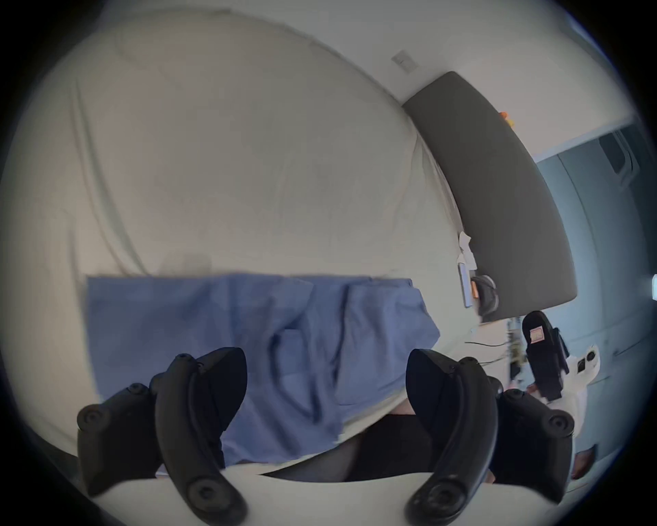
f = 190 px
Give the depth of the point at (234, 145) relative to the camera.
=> 19.4cm, roughly.
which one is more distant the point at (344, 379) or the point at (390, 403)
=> The more distant is the point at (390, 403).
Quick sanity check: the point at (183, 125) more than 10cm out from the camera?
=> yes
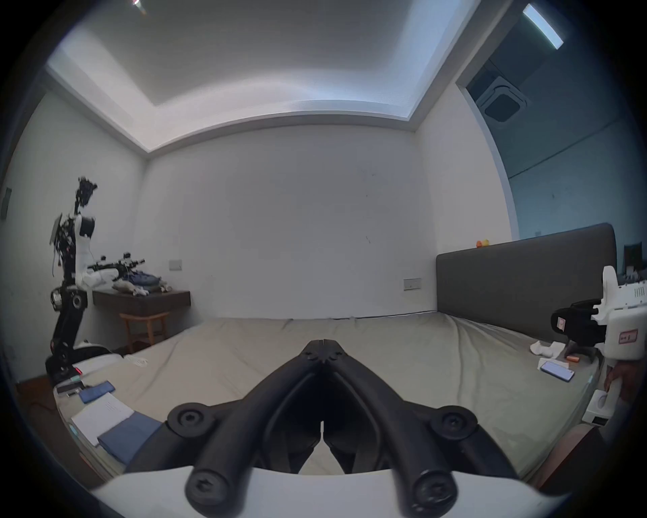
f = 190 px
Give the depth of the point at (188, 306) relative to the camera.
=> 143.8cm, roughly.
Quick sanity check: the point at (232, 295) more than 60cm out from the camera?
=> yes
